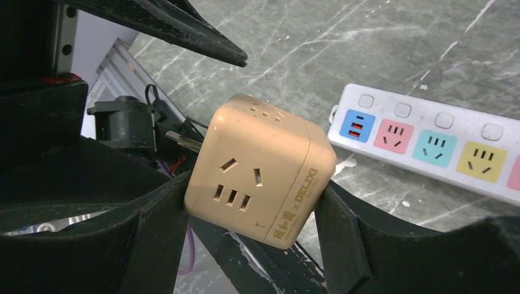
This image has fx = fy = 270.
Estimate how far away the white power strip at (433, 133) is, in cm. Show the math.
True size ≈ 7.8 cm
Opposite edges: (421, 173), (443, 104)
Size in pixels = sqrt((443 - 421)^2 + (173 - 104)^2) = 72 px
Depth = focal length * true size / size in pixels = 270 * 7.8 / 72 = 29.2 cm
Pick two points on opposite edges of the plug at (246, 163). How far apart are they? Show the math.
True size ≈ 6.2 cm
Opposite edges: (221, 226), (270, 105)
Size in pixels = sqrt((270 - 221)^2 + (226 - 105)^2) = 131 px
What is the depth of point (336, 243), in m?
0.096
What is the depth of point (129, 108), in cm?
35.6
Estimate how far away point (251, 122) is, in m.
0.111
